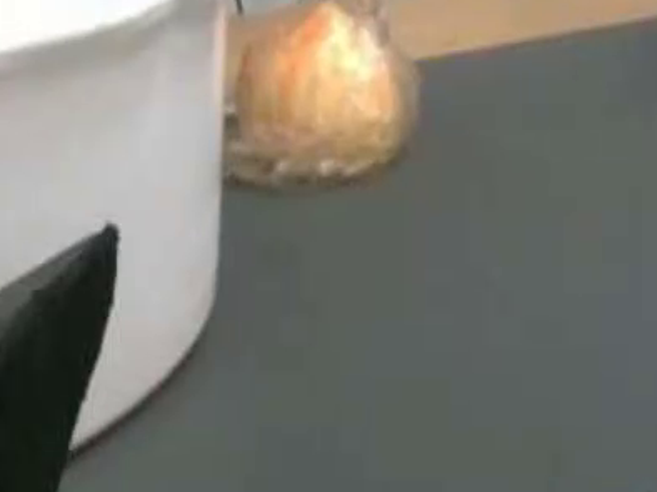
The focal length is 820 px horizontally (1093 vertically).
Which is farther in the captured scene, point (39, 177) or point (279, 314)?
point (279, 314)

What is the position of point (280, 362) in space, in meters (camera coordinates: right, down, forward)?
(-0.015, 0.029, 0.264)

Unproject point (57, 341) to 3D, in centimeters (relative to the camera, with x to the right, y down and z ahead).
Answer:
(-3.6, 1.0, 11.0)

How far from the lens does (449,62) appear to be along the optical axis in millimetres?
567

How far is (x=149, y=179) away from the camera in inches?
8.58

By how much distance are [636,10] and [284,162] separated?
0.41m

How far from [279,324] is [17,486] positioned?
186mm

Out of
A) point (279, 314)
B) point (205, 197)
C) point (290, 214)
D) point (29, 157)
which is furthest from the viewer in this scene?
point (290, 214)

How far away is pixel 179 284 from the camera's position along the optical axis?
240 millimetres

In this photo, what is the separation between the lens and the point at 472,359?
25.7cm

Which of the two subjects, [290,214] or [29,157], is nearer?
[29,157]

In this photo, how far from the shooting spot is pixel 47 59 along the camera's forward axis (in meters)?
0.19

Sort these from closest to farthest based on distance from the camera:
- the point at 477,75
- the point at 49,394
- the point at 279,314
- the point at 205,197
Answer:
the point at 49,394 → the point at 205,197 → the point at 279,314 → the point at 477,75

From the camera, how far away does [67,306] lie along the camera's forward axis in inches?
4.41

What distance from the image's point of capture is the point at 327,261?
0.32 meters

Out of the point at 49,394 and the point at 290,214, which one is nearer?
the point at 49,394

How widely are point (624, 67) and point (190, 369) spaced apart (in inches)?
14.65

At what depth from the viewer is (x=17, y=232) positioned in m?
0.20

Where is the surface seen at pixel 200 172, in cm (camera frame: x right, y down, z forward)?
(-3.7, -1.6, 23.8)

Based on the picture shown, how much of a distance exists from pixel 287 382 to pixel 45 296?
151mm

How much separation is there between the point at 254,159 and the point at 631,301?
0.610 ft

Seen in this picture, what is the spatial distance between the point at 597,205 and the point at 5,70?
0.815 feet

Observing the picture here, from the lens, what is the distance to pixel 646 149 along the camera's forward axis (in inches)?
15.69
